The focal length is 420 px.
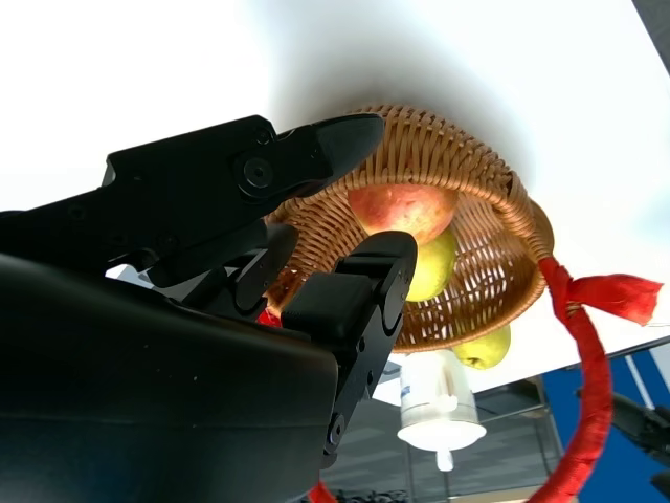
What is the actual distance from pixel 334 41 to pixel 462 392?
39.4cm

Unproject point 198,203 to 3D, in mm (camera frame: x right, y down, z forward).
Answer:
(-26, -10, 78)

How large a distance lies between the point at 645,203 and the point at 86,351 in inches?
16.27

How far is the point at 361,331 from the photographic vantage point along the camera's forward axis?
110mm

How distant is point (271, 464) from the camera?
7.6 centimetres

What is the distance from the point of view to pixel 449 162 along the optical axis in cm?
19.8

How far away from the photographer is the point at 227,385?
6.7 cm

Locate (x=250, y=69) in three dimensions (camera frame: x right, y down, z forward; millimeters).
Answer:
(-51, -109, 242)

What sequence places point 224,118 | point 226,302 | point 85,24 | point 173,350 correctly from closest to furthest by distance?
point 173,350
point 226,302
point 85,24
point 224,118

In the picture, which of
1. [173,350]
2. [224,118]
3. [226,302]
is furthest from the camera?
[224,118]

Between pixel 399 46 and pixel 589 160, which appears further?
pixel 589 160

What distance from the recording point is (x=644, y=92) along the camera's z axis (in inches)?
10.17

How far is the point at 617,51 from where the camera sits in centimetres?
23.7

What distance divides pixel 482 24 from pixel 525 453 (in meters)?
3.082

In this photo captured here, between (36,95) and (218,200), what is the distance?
0.252 meters

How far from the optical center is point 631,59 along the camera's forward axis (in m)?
0.240

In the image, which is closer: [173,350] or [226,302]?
[173,350]

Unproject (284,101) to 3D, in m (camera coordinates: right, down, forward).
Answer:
(-0.034, -0.097, 0.260)

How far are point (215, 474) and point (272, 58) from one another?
22.7cm

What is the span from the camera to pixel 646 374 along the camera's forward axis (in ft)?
2.860

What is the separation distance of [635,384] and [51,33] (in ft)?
3.651

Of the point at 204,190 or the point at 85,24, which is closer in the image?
the point at 204,190

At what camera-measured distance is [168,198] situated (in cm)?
7.4
